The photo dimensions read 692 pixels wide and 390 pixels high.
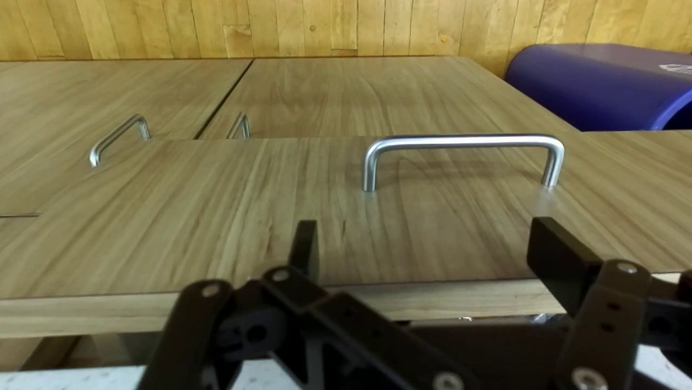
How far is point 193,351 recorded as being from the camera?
0.274 feet

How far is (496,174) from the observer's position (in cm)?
23.7

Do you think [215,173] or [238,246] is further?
[215,173]

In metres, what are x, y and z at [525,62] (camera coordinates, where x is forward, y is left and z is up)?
(0.843, -0.376, 0.274)

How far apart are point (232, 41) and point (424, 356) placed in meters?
0.894

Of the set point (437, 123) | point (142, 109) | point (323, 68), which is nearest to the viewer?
point (437, 123)

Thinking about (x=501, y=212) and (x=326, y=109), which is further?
(x=326, y=109)

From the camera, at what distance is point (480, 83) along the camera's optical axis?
640 millimetres

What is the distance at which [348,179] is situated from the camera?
22.9 centimetres

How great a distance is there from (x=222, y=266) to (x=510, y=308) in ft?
0.395

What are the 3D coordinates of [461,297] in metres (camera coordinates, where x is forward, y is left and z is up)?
(0.159, -0.045, -0.043)

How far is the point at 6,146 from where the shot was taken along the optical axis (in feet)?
1.361

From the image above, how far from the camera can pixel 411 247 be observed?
0.573ft

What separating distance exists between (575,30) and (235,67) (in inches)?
29.29

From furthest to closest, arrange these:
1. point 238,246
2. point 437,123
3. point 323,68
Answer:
point 323,68 > point 437,123 > point 238,246

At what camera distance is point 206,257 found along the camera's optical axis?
0.557 ft

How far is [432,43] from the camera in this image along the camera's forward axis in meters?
0.878

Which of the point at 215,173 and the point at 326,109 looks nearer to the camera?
the point at 215,173

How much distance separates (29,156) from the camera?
391mm

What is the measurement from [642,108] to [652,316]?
1.636 ft

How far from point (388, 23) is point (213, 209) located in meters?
0.763

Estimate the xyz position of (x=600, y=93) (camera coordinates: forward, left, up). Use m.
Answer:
(0.586, -0.373, 0.143)

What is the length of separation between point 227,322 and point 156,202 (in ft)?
0.438
